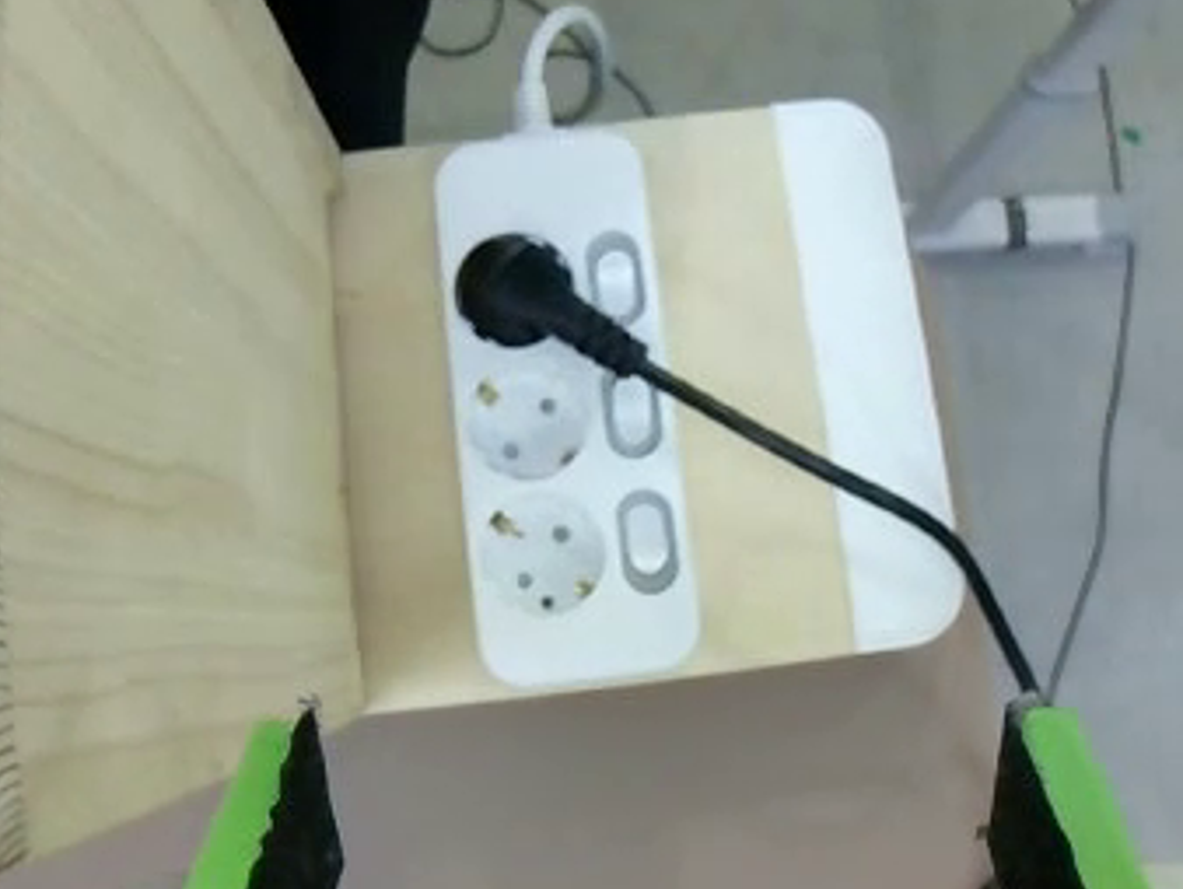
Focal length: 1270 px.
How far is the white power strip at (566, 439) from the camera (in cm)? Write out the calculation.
Physical span ≈ 17.7 cm
Edges: (533, 135), (594, 681)
Span in pixels = sqrt((594 - 533)^2 + (681 - 135)^2) = 549 px
Distance = focal length * physical span / span in pixels = 1270 * 17.7 / 549 = 40.9 cm
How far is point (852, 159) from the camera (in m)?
0.454
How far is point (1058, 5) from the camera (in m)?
1.511
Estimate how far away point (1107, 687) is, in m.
1.367
